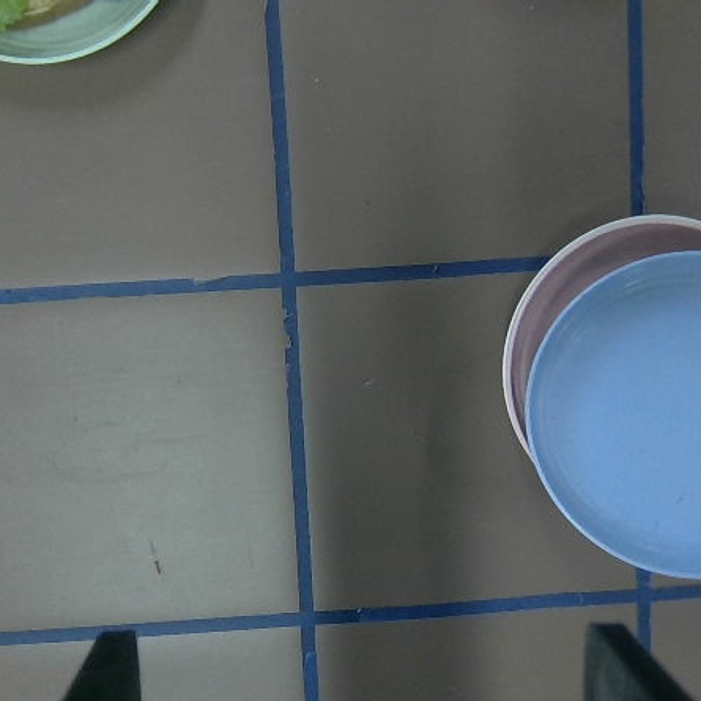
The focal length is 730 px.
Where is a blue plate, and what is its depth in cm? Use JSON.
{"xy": [665, 382], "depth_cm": 50.9}
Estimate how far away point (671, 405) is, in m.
0.510
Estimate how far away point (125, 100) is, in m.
0.490
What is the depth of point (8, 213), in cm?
49.5
